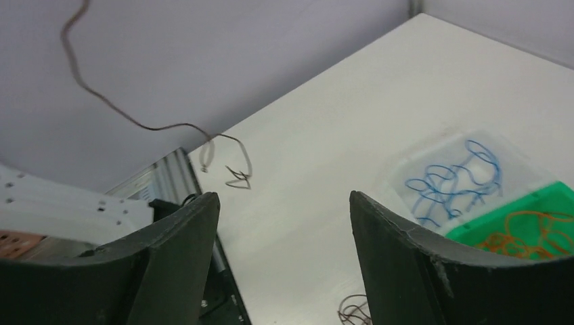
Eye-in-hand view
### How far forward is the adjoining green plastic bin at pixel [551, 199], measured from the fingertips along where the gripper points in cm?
10.4 cm.

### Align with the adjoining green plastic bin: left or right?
Right.

